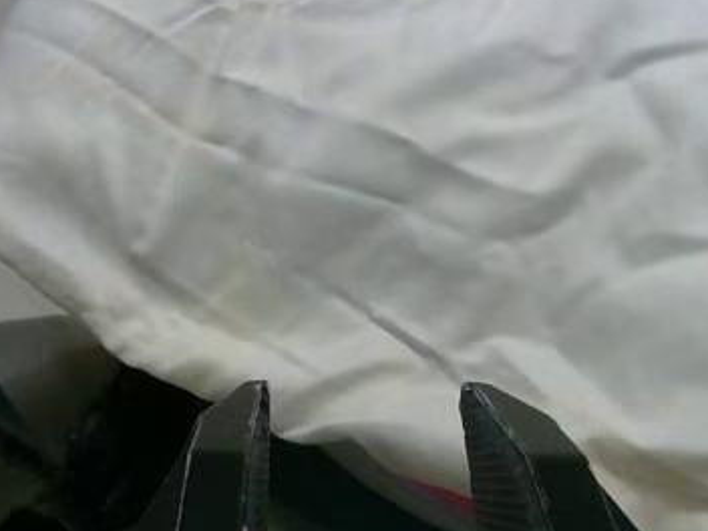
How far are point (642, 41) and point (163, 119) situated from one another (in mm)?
148

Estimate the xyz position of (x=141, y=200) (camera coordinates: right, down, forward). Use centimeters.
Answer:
(-7.0, -2.1, 26.9)

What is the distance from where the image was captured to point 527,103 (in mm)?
218

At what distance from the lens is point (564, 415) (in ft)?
0.67

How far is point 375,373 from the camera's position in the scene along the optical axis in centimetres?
23.1

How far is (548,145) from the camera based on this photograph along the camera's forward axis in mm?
212

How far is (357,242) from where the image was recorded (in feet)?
0.79

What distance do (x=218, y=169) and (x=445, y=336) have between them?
0.301 ft

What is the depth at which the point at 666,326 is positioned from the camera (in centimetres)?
19.0

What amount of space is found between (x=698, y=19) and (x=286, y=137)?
0.12 metres

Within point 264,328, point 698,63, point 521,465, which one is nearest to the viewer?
point 521,465

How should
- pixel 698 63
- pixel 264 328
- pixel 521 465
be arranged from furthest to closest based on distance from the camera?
pixel 264 328 > pixel 698 63 > pixel 521 465

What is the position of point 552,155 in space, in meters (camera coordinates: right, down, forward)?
(0.049, -0.027, 0.212)

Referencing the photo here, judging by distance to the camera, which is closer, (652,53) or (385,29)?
(652,53)

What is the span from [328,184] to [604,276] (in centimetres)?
8.7

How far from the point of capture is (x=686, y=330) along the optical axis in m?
0.19

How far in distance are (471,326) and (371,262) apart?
0.117 feet

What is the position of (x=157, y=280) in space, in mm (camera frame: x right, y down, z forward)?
(-65, 5, 270)

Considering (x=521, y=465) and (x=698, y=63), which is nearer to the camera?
(x=521, y=465)

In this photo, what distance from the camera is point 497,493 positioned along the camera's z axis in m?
0.09

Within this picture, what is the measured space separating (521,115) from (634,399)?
0.252ft

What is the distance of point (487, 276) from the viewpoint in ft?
0.72
